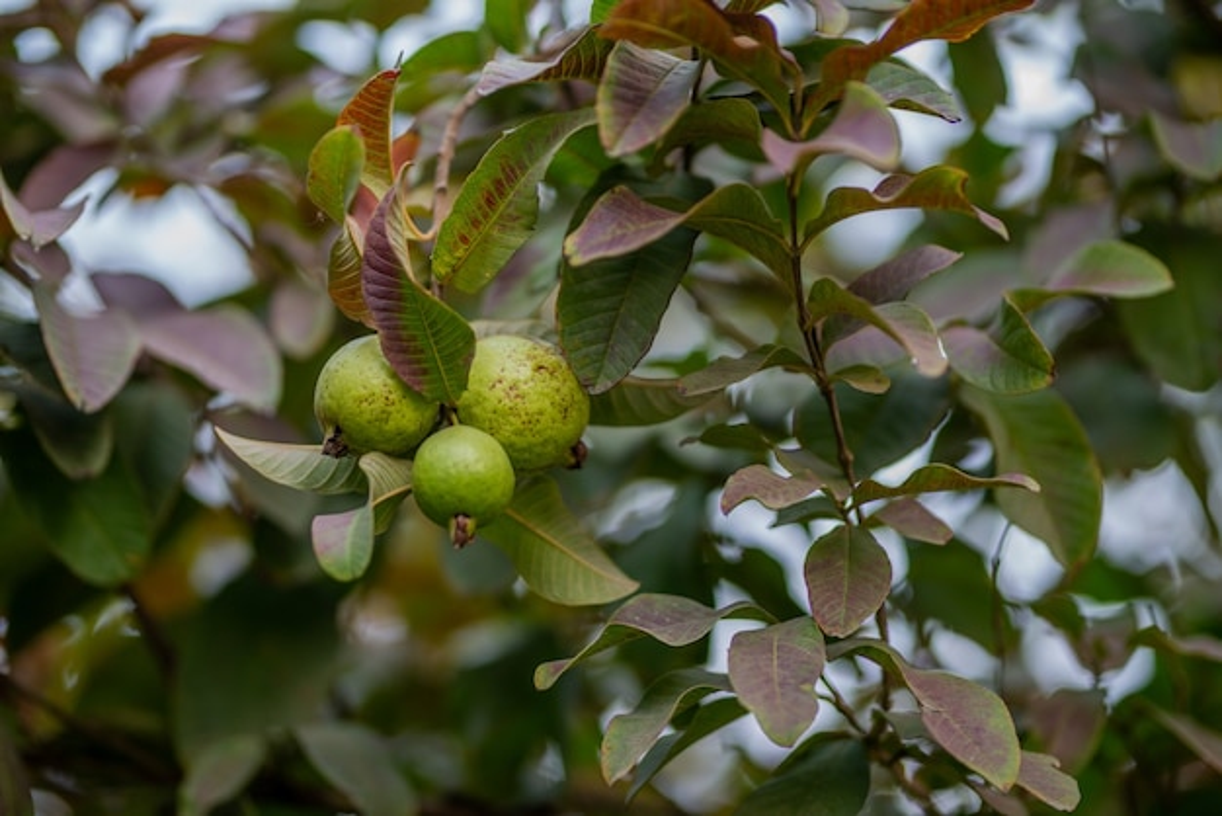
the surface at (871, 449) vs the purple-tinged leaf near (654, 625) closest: the purple-tinged leaf near (654, 625)
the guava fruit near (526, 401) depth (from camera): 75.1 centimetres
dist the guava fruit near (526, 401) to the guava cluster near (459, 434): 3.5 centimetres
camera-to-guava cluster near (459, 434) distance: 72.7 centimetres
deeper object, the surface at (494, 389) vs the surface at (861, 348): the surface at (861, 348)
